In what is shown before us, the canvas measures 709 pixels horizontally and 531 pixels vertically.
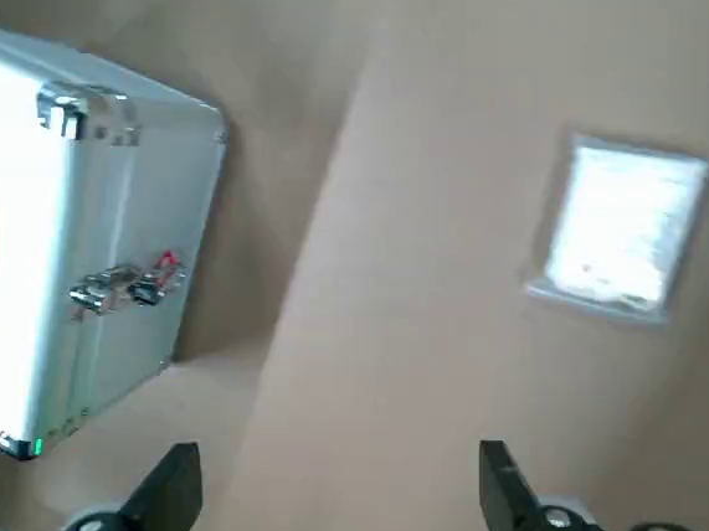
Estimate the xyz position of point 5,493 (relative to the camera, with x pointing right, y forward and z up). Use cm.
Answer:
(-42.8, 59.4, -28.0)

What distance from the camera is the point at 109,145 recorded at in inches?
10.97

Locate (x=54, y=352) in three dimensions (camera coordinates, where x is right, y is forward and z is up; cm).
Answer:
(-19.0, 30.7, -5.6)

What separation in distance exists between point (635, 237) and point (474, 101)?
141 mm

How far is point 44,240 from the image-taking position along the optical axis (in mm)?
276

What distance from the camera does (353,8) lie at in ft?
1.126

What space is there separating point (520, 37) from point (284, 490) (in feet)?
1.445

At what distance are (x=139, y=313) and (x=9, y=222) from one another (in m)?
0.120

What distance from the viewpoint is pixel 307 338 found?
1.373ft

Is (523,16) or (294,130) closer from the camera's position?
(523,16)

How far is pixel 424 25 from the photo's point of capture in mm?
332

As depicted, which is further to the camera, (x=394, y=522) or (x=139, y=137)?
(x=394, y=522)

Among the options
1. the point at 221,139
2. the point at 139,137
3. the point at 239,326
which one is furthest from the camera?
the point at 239,326

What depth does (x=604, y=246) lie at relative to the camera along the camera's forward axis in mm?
311

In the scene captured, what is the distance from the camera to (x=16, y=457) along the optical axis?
325mm

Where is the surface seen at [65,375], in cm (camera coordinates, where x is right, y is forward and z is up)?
(-19.3, 32.3, -7.4)

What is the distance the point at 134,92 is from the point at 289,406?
285 mm

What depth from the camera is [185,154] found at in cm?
35.1

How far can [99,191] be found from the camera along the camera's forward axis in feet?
0.936

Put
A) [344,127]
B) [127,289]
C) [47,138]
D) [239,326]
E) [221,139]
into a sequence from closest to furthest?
1. [47,138]
2. [127,289]
3. [344,127]
4. [221,139]
5. [239,326]

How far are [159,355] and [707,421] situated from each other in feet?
1.471

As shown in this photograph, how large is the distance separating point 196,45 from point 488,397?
36.4 cm

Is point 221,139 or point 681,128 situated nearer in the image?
point 681,128
